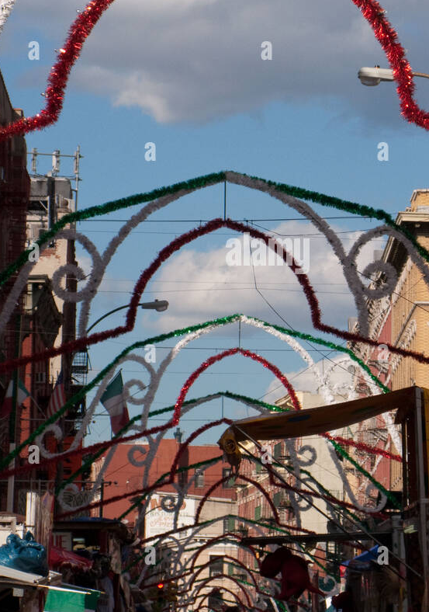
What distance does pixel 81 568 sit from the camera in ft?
88.2

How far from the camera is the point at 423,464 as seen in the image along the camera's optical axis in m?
20.9

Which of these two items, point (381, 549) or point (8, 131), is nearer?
point (8, 131)

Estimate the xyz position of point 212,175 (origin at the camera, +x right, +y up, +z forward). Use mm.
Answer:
(-29, 1659, 18965)

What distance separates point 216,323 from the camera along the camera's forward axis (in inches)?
1180

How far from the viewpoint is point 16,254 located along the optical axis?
191 ft

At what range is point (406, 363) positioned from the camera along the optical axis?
76.6m

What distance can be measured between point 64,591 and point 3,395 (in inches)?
1625

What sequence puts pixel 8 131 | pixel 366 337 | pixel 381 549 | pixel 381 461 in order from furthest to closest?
pixel 381 461, pixel 381 549, pixel 366 337, pixel 8 131

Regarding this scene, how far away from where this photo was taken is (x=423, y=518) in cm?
1999

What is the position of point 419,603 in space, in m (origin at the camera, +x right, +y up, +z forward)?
(3.18, -4.62, 23.00)

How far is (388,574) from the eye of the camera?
28.6m

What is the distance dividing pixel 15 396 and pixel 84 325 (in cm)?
1152

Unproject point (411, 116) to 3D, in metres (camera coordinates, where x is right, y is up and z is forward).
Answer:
(1.82, 1.74, 13.63)

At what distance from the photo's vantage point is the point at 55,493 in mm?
37377

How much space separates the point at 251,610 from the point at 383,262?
50.2 metres

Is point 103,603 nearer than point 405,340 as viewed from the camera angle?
Yes

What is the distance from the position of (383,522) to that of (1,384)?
22.9m

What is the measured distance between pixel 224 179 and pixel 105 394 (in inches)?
589

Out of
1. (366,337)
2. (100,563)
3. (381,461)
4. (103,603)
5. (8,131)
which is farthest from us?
(381,461)

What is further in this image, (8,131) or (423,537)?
(423,537)

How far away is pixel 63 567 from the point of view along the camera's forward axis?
1012 inches

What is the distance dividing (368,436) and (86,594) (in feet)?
188
